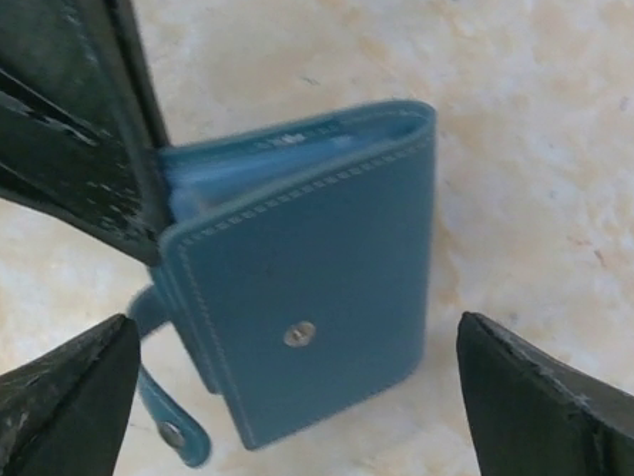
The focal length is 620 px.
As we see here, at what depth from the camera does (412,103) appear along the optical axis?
0.503ft

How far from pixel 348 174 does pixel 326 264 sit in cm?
2.6

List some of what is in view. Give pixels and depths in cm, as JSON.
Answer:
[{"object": "wallet", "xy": [308, 309], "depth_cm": 16.4}]

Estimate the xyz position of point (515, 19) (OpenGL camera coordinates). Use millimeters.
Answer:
(92, 102, -287)

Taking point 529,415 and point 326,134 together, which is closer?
point 529,415

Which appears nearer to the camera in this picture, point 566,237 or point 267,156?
point 267,156

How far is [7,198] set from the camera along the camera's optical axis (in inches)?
5.64

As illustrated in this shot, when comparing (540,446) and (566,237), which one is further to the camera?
(566,237)

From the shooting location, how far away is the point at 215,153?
150mm

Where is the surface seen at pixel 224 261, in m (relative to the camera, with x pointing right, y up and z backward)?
(-0.021, -0.005, -0.143)

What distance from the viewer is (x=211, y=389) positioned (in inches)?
6.95

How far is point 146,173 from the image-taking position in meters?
0.14

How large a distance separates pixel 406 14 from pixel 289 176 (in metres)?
0.17

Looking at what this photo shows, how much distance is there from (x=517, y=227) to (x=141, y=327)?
17.5 cm

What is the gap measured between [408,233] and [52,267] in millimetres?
177

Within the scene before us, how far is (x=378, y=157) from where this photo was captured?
0.14 meters

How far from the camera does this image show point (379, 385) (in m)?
0.20

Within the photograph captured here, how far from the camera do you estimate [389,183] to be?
0.488 feet
